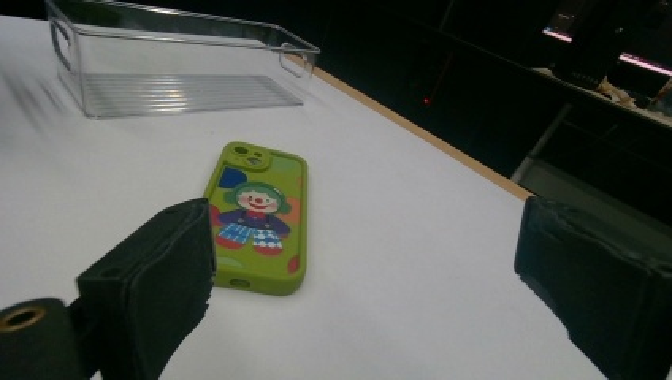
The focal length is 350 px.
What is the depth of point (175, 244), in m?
0.068
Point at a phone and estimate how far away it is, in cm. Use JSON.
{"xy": [257, 186], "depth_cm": 27.0}
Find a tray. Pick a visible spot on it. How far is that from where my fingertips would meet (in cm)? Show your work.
Where the fingertips would meet: pixel (362, 209), depth ≈ 11.2 cm
Tray: pixel (152, 59), depth ≈ 30.0 cm
Ahead = object depth − fingertip depth = 30.0 − 11.2 = 18.8 cm
Right of the fingertips ≈ -16.9 cm
Down from the fingertips ≈ -12.1 cm
Distance = √(ahead² + right² + down²) = √(18.8² + (-16.9)² + (-12.1)²) = 28.0 cm
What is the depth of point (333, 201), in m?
0.303
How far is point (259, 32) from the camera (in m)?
0.460
